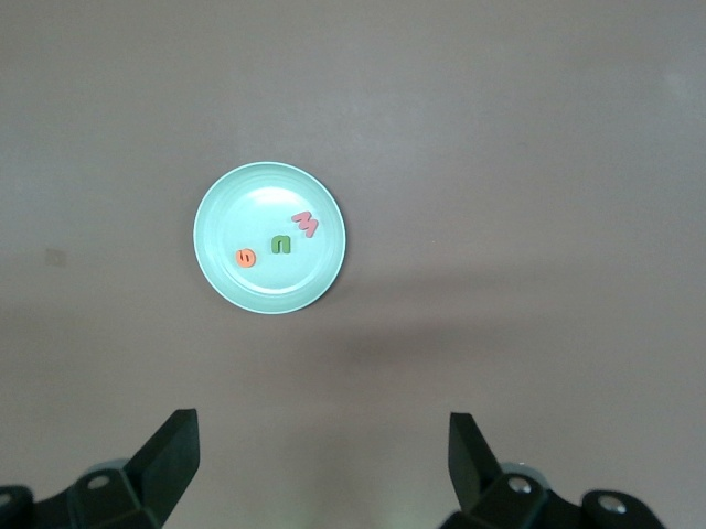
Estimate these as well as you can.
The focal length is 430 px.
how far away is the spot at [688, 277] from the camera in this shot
55.6 centimeters.

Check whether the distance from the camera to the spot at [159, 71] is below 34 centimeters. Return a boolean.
False

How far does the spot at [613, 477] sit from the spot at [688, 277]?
29.9 centimeters.

